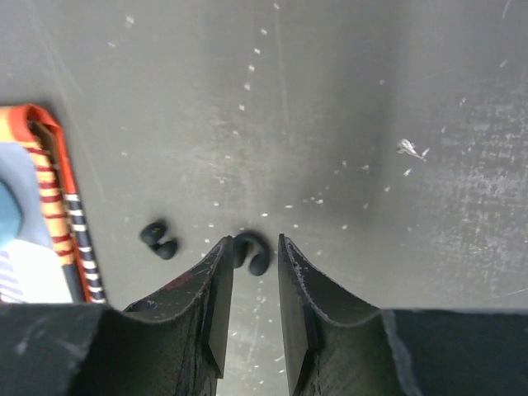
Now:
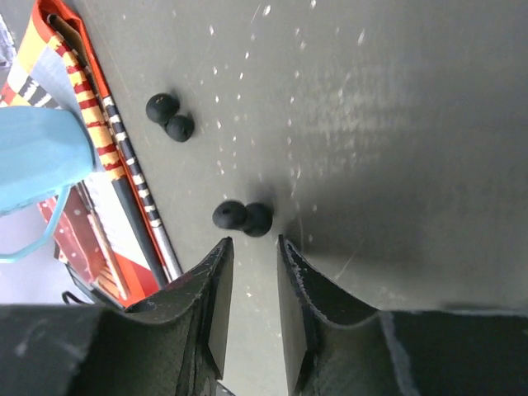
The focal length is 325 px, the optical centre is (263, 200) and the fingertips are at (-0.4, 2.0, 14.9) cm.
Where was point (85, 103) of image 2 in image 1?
[50, 198]
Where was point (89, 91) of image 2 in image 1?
[56, 188]
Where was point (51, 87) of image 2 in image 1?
out of view
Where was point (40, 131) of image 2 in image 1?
out of view
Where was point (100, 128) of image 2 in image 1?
[60, 220]
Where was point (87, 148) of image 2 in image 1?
[18, 221]
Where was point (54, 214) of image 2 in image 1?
out of view
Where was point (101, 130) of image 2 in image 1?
[61, 222]
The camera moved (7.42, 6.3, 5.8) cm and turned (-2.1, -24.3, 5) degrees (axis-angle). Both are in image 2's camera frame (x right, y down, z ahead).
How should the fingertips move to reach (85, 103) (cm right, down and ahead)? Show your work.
In image 1: (50, 198)
Lens distortion: small
With the camera's turn undone = (50, 198) rotated by (2.1, 24.3, -5) degrees = (212, 197)
Shift in x = 212 - 85 = 127 px
Pixels from centre = 212 - 263 = -51 px
Depth = (focal length · move right - pixels from centre · move ahead) / shift = (325 · 7.42 - (-51) · 5.8) / 127 = (2411.5 - (-295.8)) / 127 = 2707.3 / 127 = 21.3 cm
Right of the camera ≈ -11.9 cm
Down from the camera ≈ -6.5 cm
Offset = (right, down, depth) - fingertips = (-11.9, -6.5, 21.3) - (-0.4, 2.0, 14.9) = (-11.5, -8.5, 6.4) cm
Would closing now pinch that exact spot? no
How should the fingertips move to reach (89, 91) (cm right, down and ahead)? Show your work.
In image 1: (56, 188)
Lens distortion: small
With the camera's turn undone = (56, 188) rotated by (2.1, 24.3, -5) degrees = (215, 188)
Shift in x = 215 - 89 = 126 px
Pixels from centre = 215 - 263 = -48 px
Depth = (focal length · move right - pixels from centre · move ahead) / shift = (325 · 7.42 - (-48) · 5.8) / 126 = (2411.5 - (-278.4)) / 126 = 2689.9 / 126 = 21.3 cm
Right of the camera ≈ -11.6 cm
Down from the camera ≈ -7.3 cm
Offset = (right, down, depth) - fingertips = (-11.6, -7.3, 21.3) - (-0.4, 2.0, 14.9) = (-11.2, -9.3, 6.4) cm
Would closing now pinch that exact spot? no
